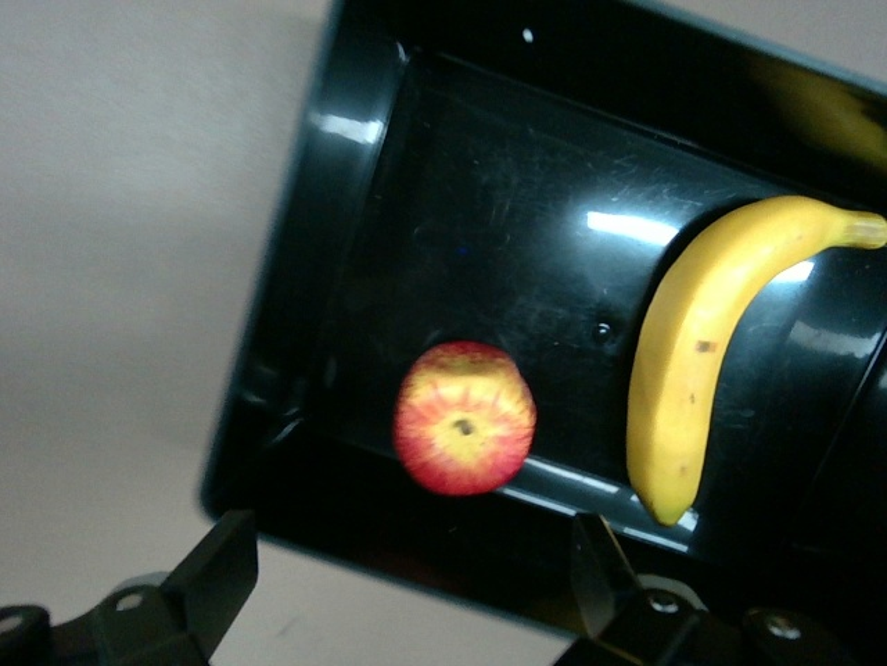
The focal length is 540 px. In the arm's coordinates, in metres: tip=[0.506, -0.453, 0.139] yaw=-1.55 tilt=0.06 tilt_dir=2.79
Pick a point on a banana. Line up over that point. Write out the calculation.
Banana: pixel (692, 361)
Going straight down, the gripper lands at: (429, 447)
Offset right in the picture ≈ 0.128 m
Offset up in the picture ≈ 0.034 m
Picture right, in the arm's axes = (cos(yaw), sin(yaw)) = (cos(-1.55), sin(-1.55)) = (0.021, -1.000)
Picture up, in the arm's axes = (-sin(yaw), cos(yaw)) = (1.000, 0.021)
Move = offset right × picture right + offset up × picture up = 0.128 × (0.021, -1.000) + 0.034 × (1.000, 0.021) = (0.037, -0.127) m
Goal = tip + move = (0.506, -0.453) + (0.037, -0.127) = (0.543, -0.580) m
Distance to move = √(0.037² + (-0.127)²) = 0.132 m
Lined up before the move (within 0.02 m)? 0.132 ≥ 0.02, so no
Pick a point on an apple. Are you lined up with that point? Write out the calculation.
Apple: pixel (463, 419)
Going straight down, the gripper lands at: (429, 447)
Offset right in the picture ≈ 0.015 m
Offset up in the picture ≈ 0.014 m
Picture right, in the arm's axes = (cos(yaw), sin(yaw)) = (cos(-1.55), sin(-1.55)) = (0.021, -1.000)
Picture up, in the arm's axes = (-sin(yaw), cos(yaw)) = (1.000, 0.021)
Move = offset right × picture right + offset up × picture up = 0.015 × (0.021, -1.000) + 0.014 × (1.000, 0.021) = (0.014, -0.015) m
Goal = tip + move = (0.506, -0.453) + (0.014, -0.015) = (0.520, -0.468) m
Distance to move = √(0.014² + (-0.015)²) = 0.021 m
Lined up (within 0.02 m)? 0.021 ≥ 0.02, so no
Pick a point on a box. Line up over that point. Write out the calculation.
Box: pixel (458, 208)
Going straight down, the gripper lands at: (429, 447)
Offset right in the picture ≈ 0.014 m
Offset up in the picture ≈ 0.113 m
Picture right, in the arm's axes = (cos(yaw), sin(yaw)) = (cos(-1.55), sin(-1.55)) = (0.021, -1.000)
Picture up, in the arm's axes = (-sin(yaw), cos(yaw)) = (1.000, 0.021)
Move = offset right × picture right + offset up × picture up = 0.014 × (0.021, -1.000) + 0.113 × (1.000, 0.021) = (0.113, -0.012) m
Goal = tip + move = (0.506, -0.453) + (0.113, -0.012) = (0.619, -0.465) m
Distance to move = √(0.113² + (-0.012)²) = 0.114 m
Lined up before the move (within 0.02 m)? 0.114 ≥ 0.02, so no
